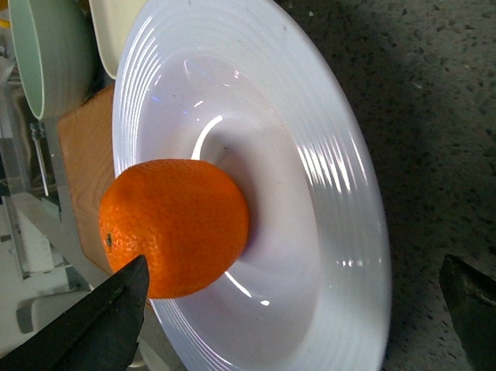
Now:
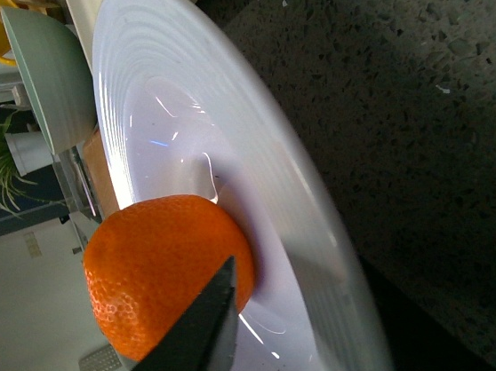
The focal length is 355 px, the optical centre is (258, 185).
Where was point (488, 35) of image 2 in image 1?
[448, 53]
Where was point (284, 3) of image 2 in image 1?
[311, 14]
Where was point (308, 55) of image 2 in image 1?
[323, 53]
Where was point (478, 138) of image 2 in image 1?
[435, 118]
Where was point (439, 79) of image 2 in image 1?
[416, 78]
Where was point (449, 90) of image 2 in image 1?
[421, 86]
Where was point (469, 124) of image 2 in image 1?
[431, 109]
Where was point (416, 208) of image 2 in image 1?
[388, 167]
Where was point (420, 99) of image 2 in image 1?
[402, 91]
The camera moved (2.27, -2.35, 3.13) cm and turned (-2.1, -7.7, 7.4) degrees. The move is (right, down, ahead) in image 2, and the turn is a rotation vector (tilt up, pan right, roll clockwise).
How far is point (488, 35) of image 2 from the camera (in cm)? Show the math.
In image 1: (448, 53)
Lens distortion: small
Corrected for the turn = (448, 53) rotated by (2.1, 7.7, -7.4) degrees = (496, -3)
Disparity in y = -3 - 35 = -38 px
Pixels from centre = -3 - 185 = -188 px
Depth = (focal length * move down - pixels from centre * move ahead) / disparity = (355 * (-2.35) - (-188) * 3.13) / (-38) = (-834.25 - (-588.44)) / (-38) = -245.81 / (-38) = 6.5 cm
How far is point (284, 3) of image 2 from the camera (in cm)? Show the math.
In image 1: (311, 14)
Lens distortion: small
Corrected for the turn = (311, 14) rotated by (2.1, 7.7, -7.4) degrees = (338, -16)
Disparity in x = 338 - 284 = 54 px
Pixels from centre = 338 - 258 = 80 px
Depth = (focal length * move right - pixels from centre * move ahead) / disparity = (355 * 2.27 - 80 * 3.13) / 54 = (805.85 - 250.4) / 54 = 555.45 / 54 = 10.3 cm
